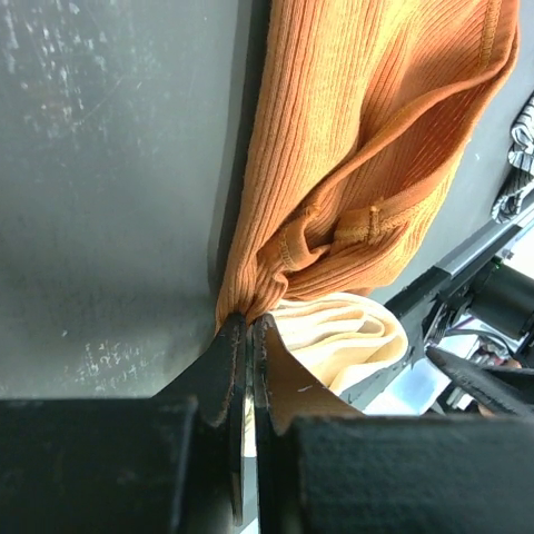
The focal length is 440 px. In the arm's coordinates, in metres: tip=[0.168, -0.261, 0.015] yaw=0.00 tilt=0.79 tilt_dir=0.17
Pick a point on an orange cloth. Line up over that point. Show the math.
Orange cloth: pixel (378, 88)
Going straight down, the gripper lands at: (235, 312)
Gap right in the image ≈ 0.050 m
Gap up in the image ≈ 0.068 m
Image right, in the arm's axes = (cos(yaw), sin(yaw)) = (cos(0.00), sin(0.00)) = (1.000, 0.000)
Image up, in the arm's axes = (-sin(yaw), cos(yaw)) = (0.000, 1.000)
Move = gap right × image right + gap up × image up = 0.050 × (1.000, 0.000) + 0.068 × (0.000, 1.000) = (0.050, 0.068) m
Goal = tip + move = (0.168, -0.261) + (0.050, 0.068) = (0.218, -0.193) m
Distance to move = √(0.050² + 0.068²) = 0.084 m
Lined up to begin with (within 0.02 m)? 0.084 ≥ 0.02, so no
